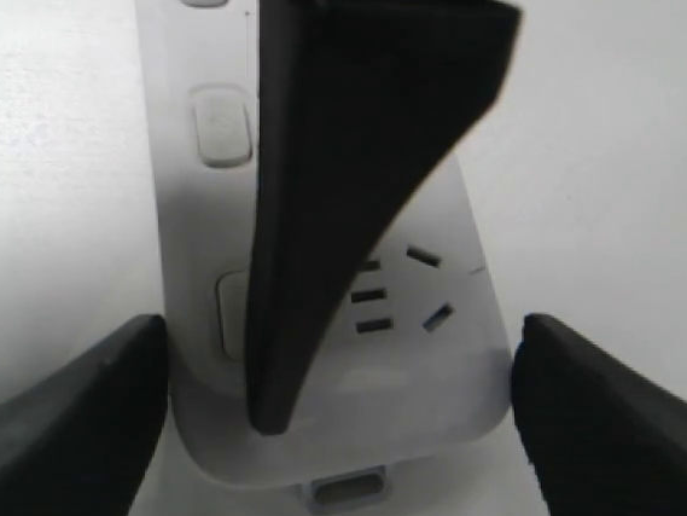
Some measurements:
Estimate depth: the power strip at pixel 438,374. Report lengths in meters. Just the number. 0.119
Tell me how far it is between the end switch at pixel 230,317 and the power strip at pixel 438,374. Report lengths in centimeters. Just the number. 4.2
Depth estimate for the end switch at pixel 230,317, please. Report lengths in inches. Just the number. 4.6
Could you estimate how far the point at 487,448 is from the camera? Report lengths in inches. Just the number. 5.9
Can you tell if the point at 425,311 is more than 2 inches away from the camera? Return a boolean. true
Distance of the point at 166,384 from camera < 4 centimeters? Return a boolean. false
